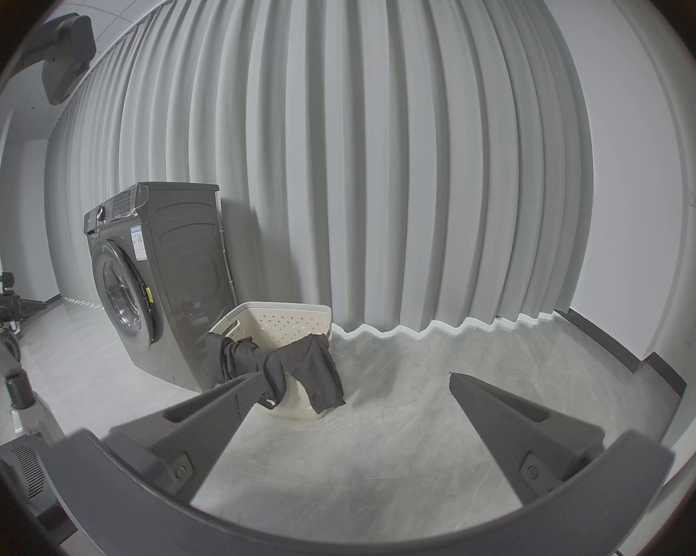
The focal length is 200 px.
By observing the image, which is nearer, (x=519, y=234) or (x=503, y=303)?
(x=519, y=234)

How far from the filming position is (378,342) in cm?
104.3

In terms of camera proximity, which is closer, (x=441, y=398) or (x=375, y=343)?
(x=441, y=398)

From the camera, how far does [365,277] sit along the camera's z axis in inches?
41.62

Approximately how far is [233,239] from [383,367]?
0.980m

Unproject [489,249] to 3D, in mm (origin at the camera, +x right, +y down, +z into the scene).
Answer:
(777, -155, 946)

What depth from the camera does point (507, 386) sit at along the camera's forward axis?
0.651 m

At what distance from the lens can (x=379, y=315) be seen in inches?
42.24

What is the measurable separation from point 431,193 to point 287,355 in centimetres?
86.6

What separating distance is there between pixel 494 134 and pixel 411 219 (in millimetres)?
657

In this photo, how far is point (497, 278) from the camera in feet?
3.154

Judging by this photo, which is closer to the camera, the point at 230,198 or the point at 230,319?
the point at 230,319

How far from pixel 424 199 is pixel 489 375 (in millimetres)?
872

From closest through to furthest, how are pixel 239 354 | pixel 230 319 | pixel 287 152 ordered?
1. pixel 239 354
2. pixel 230 319
3. pixel 287 152

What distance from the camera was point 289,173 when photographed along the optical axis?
2.947ft

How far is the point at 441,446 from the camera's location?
484 millimetres

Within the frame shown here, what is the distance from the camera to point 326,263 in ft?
3.383

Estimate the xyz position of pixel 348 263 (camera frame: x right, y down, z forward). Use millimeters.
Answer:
(0, -69, 961)

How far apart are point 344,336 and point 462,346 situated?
25.76 inches

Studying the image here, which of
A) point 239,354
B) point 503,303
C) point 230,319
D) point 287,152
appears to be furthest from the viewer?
point 503,303

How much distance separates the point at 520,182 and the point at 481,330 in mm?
887

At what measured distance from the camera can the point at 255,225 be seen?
95.4 centimetres

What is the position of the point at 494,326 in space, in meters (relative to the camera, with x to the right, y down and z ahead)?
(0.929, 0.315, 1.070)
